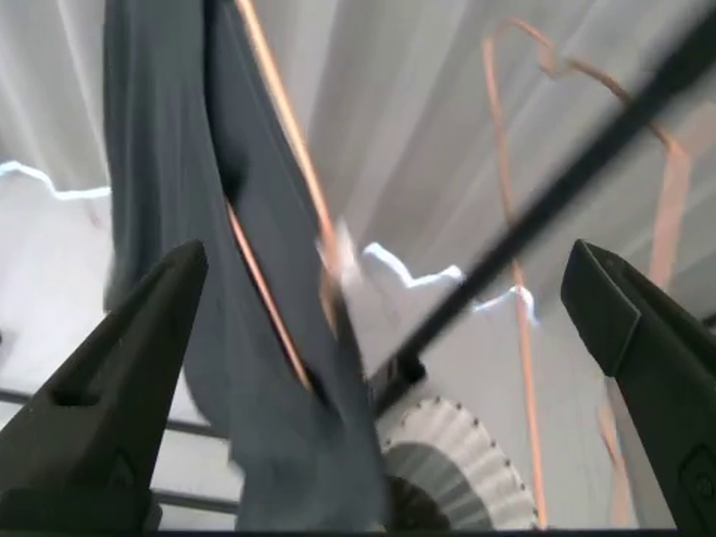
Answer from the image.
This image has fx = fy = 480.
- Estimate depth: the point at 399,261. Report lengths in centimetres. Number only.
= 131.9
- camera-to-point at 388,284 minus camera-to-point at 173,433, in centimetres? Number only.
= 30.5
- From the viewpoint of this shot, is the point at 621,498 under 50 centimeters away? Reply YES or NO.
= NO.
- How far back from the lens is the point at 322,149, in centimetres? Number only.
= 100.4
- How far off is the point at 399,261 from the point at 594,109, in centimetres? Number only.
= 61.7
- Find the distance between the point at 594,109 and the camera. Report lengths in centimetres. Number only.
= 84.8
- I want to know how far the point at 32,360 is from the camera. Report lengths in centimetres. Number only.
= 101.5
